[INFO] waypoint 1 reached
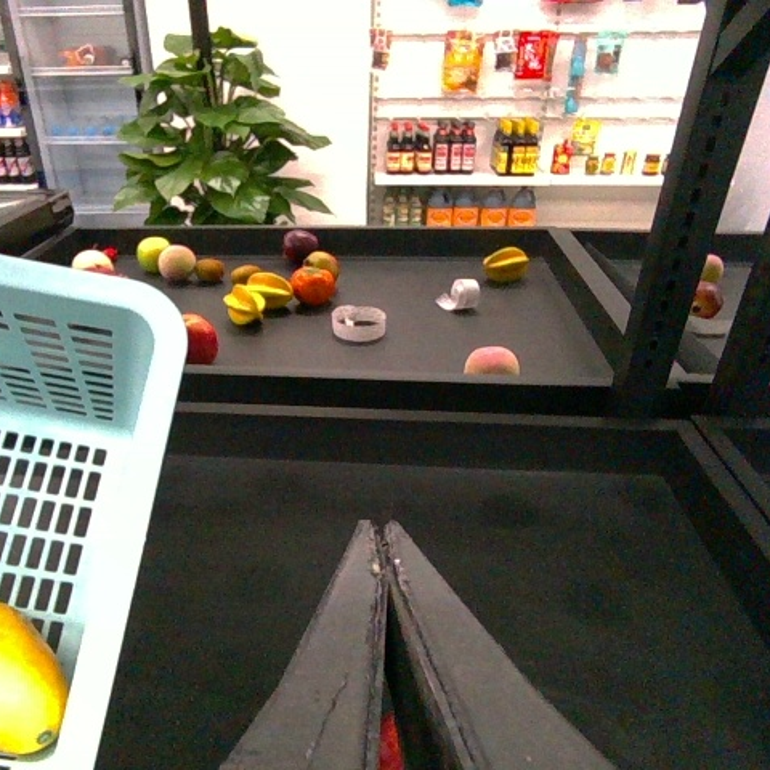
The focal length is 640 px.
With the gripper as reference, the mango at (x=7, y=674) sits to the left.
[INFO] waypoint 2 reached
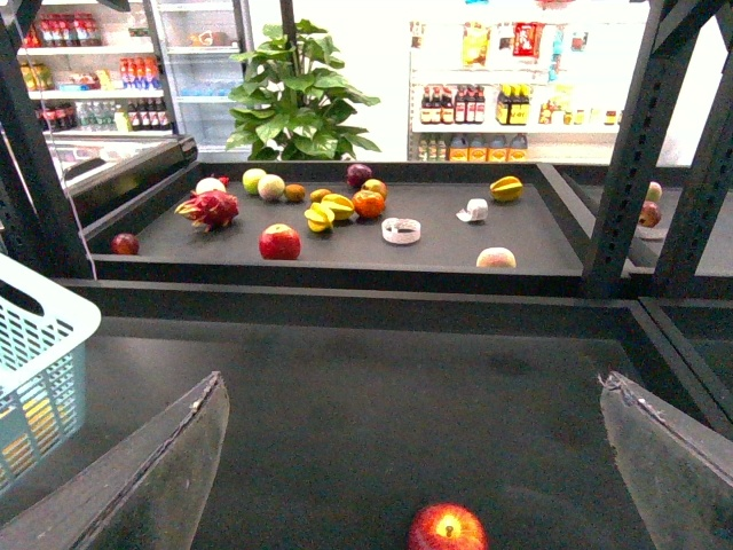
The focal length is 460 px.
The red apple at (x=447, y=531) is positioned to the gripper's right.
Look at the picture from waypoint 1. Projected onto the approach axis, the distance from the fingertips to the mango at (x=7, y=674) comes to 15.8 cm.
